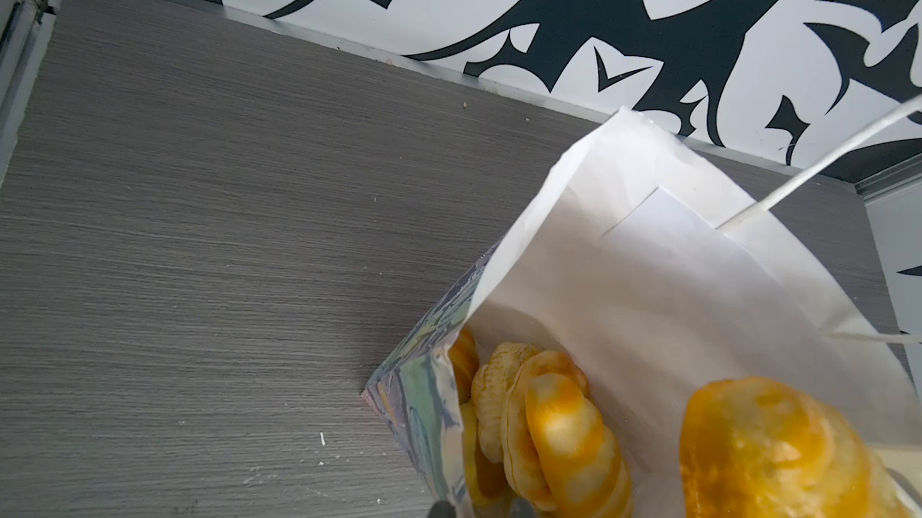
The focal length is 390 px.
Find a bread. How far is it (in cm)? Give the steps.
Location: (580, 457)
Edges: (540, 466), (614, 438)
Apparent size = √((614 − 540)² + (466 − 438)²) = 79 px
True size ≈ 4.5 cm
Distance from the camera = focal length × true size / apparent size = 390 × 4.5 / 79 = 22.2 cm
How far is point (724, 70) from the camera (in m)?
0.44
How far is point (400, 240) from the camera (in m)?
0.38
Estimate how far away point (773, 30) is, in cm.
40.0
